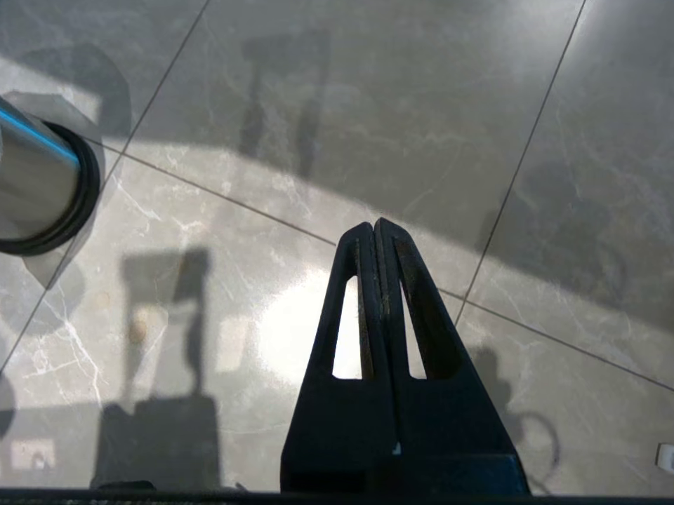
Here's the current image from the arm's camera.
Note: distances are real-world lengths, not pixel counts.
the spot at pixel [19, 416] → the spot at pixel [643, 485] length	0.870 m
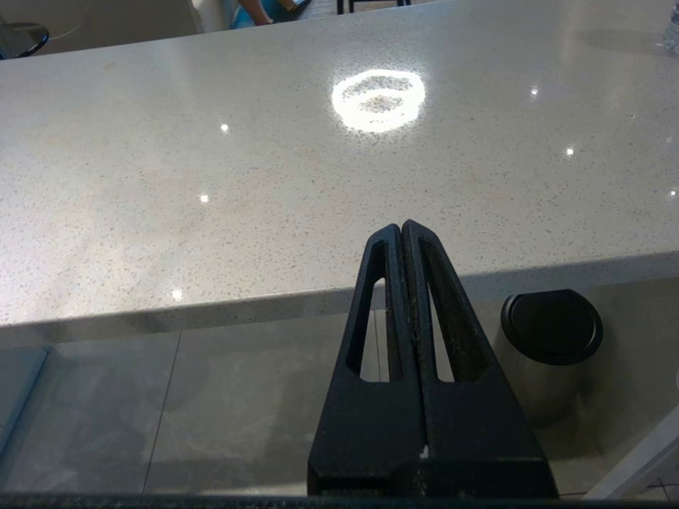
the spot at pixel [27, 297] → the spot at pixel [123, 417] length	0.916 m
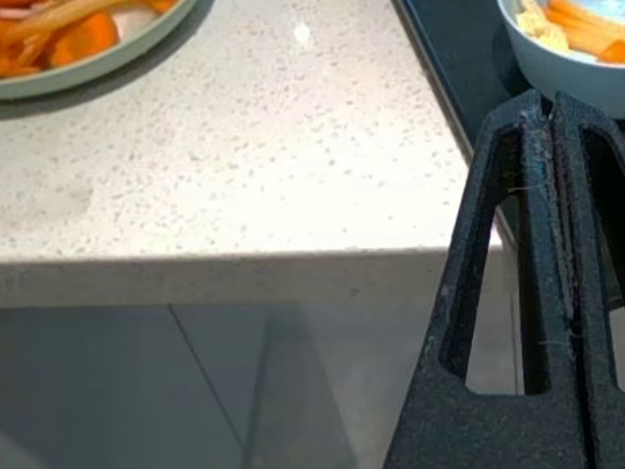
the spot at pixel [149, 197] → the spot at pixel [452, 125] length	0.151 m
